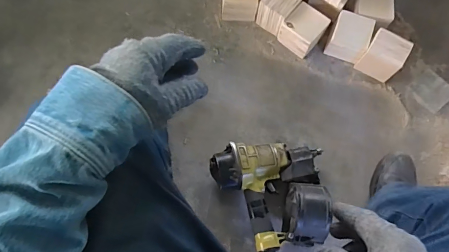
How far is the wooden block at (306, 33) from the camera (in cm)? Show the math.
Endpoints: (316, 9), (287, 49)
Real size ~ 13.4 cm
Size in pixels = sqrt((316 - 287)**2 + (49 - 9)**2) = 49 px
Focal length ~ 350 px
Depth = focal length * real size / size in pixels = 350 * 13.4 / 49 = 95.7 cm
